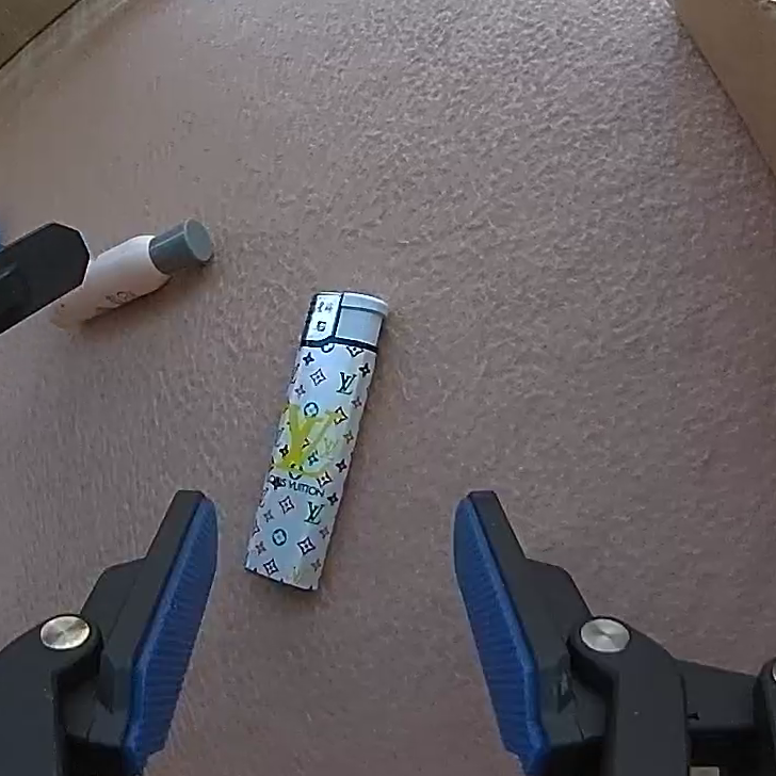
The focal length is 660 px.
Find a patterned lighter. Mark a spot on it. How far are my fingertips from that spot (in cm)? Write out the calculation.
Where the fingertips would meet: at (339, 520), depth ≈ 12.9 cm
Patterned lighter: at (343, 323), depth ≈ 18.1 cm
Ahead = object depth - fingertip depth = 18.1 - 12.9 = 5.2 cm
Right of the fingertips ≈ 0.1 cm
Down from the fingertips ≈ -4.1 cm
Straight-line distance = √(ahead² + right² + down²) = √(5.2² + 0.1² + (-4.1)²) = 6.6 cm
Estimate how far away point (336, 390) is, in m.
0.177
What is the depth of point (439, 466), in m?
0.167
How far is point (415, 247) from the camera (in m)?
0.187
